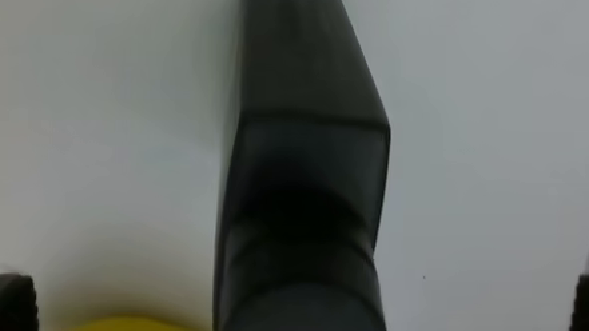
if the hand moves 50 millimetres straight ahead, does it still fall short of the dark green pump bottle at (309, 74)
Yes
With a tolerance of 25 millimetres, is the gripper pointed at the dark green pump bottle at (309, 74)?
Yes
